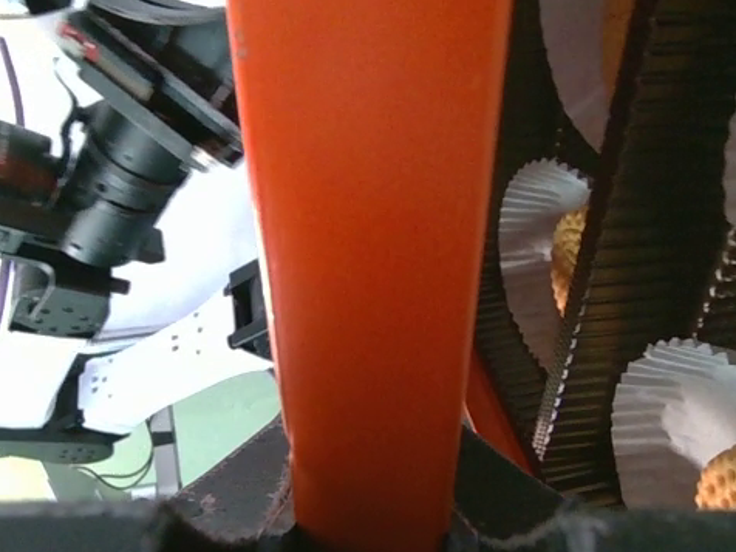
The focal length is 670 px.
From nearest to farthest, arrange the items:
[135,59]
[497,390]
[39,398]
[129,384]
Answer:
1. [497,390]
2. [135,59]
3. [39,398]
4. [129,384]

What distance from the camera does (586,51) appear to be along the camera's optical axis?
0.746ft

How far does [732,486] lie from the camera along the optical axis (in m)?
0.168

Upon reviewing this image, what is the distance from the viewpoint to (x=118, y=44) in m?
0.320

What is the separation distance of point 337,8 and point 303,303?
24mm

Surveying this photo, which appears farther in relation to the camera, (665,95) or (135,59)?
(135,59)

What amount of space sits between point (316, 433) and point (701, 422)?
0.164 metres

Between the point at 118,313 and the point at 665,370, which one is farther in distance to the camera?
the point at 118,313

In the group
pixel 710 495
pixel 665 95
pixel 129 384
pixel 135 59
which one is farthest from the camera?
pixel 129 384

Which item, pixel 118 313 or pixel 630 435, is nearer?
pixel 630 435

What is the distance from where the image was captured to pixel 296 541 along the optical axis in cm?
7.5

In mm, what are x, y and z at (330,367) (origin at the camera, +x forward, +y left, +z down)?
(61, 3, 8)

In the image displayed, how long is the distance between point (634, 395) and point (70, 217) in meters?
0.311

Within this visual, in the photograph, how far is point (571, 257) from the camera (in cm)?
25.2

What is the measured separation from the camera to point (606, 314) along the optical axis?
0.628 feet

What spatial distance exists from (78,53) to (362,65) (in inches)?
12.61

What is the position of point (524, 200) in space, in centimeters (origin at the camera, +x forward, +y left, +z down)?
(27.3, -6.4, -3.1)

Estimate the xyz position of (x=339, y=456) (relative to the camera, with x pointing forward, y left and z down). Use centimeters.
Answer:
(6.8, 0.3, 1.9)

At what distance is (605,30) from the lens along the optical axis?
0.219 metres

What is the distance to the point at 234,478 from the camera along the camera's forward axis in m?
0.086

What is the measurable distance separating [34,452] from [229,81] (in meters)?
0.415

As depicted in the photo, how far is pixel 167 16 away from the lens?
1.064ft
